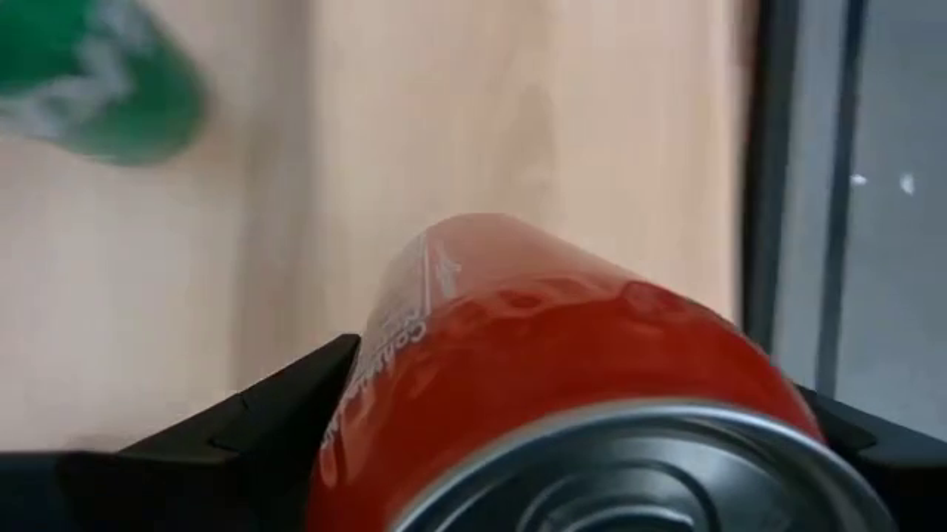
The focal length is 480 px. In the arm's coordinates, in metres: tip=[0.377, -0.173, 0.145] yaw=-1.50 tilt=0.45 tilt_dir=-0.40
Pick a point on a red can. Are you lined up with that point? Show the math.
Red can: at (548, 355)
Where the gripper would land: (518, 350)
Gap right in the image ≈ -0.015 m, ignoring height (the point only appears right of the landing spot because of the viewpoint)
Gap up in the image ≈ 0.007 m
Image right, in the arm's axes = (cos(yaw), sin(yaw)) = (cos(-1.50), sin(-1.50)) = (0.071, -0.997)
Image up, in the arm's axes = (-sin(yaw), cos(yaw)) = (0.997, 0.071)
Move = gap right × image right + gap up × image up = -0.015 × (0.071, -0.997) + 0.007 × (0.997, 0.071) = (0.006, 0.015) m
New position = tip + move = (0.377, -0.173) + (0.006, 0.015) = (0.383, -0.158) m
Distance to move = √(0.006² + 0.015²) = 0.016 m
Lined up (within 0.02 m)? 0.016 < 0.02, so yes
